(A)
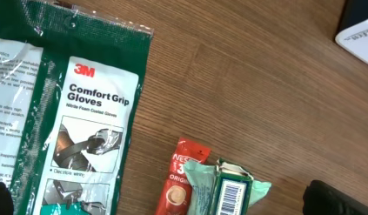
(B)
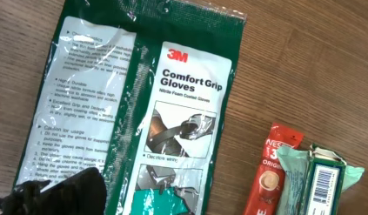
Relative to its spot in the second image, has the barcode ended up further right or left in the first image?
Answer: left
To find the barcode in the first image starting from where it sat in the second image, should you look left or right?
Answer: left
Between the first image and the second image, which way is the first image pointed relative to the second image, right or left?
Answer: right
